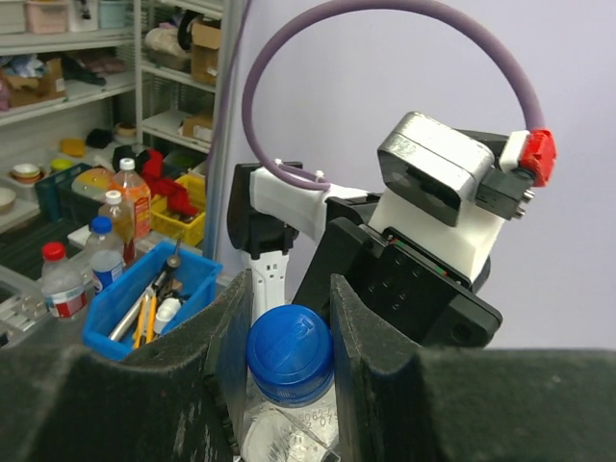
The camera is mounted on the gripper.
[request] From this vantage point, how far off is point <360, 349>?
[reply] Depth: 0.077 meters.
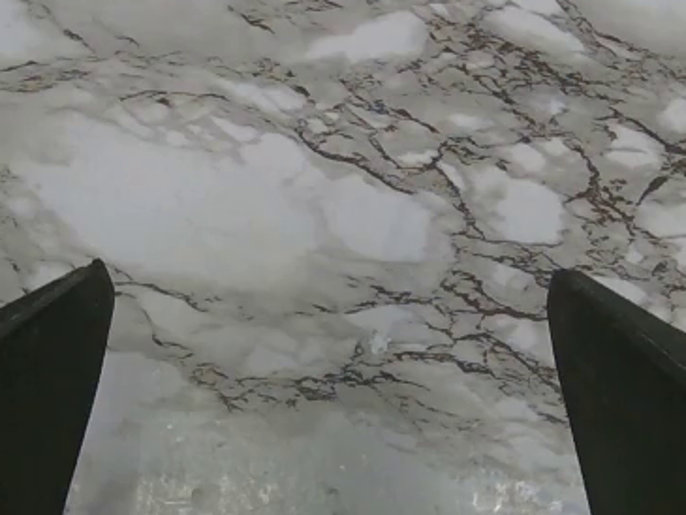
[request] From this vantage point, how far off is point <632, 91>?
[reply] Depth: 0.237 meters.
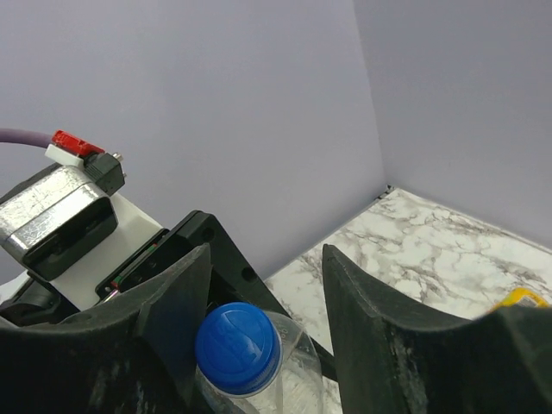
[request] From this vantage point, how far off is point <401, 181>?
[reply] Depth: 0.977 meters.
